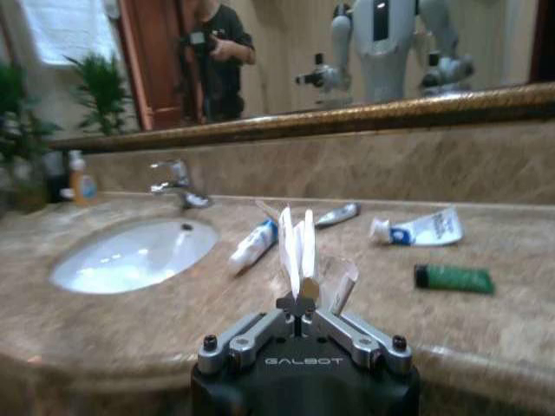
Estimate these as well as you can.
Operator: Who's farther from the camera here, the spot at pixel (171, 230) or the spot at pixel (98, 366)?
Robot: The spot at pixel (171, 230)
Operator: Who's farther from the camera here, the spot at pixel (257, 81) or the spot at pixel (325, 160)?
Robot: The spot at pixel (257, 81)
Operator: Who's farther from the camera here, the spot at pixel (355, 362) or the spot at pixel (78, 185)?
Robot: The spot at pixel (78, 185)
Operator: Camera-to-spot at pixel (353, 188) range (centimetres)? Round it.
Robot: 71 centimeters
